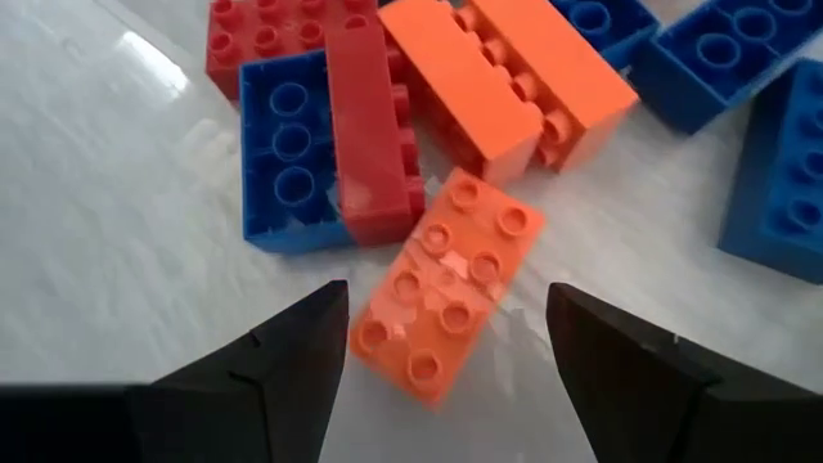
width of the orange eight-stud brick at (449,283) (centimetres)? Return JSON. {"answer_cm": 3.2}
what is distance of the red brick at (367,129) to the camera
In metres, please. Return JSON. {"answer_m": 0.124}
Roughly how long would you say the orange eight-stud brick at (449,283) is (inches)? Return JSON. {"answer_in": 2.5}
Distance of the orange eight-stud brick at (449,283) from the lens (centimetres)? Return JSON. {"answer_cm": 11.9}
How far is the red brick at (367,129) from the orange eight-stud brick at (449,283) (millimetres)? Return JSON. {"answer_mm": 51}
